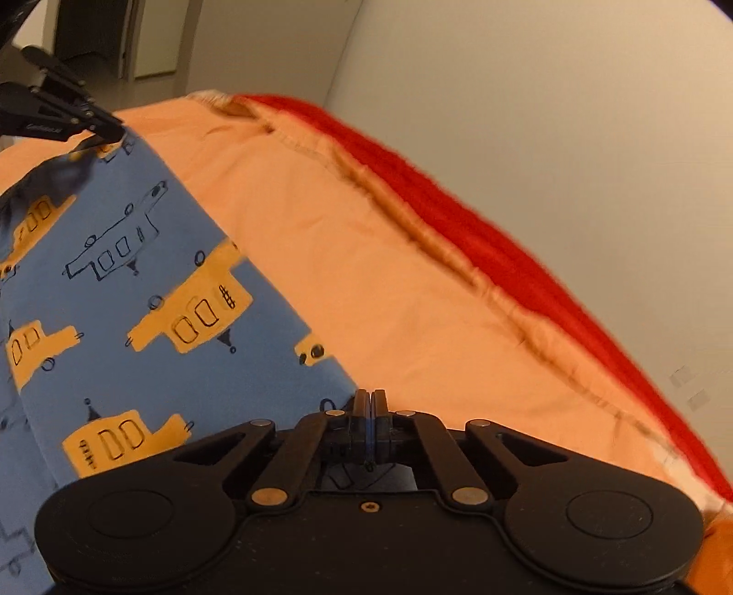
Query: Give the depth of point (x=515, y=52) relative to the camera.
Result: ~87.2 centimetres.
Query: Tell me how far it is between point (x=216, y=184) and point (x=309, y=135).
Result: ~20.6 centimetres.
Query: Could you estimate how far point (x=428, y=148) is from the camera?
Result: ~127.6 centimetres.
Query: Is it point (x=188, y=69) or point (x=421, y=435) that's closer to the camera?
Result: Point (x=421, y=435).
Query: For point (x=216, y=184) and point (x=309, y=135), which is farther from the camera?
Result: Point (x=309, y=135).
Query: What's the as-the-crow-flies distance from point (x=515, y=52) to point (x=421, y=435)?
Result: ~135.0 centimetres.
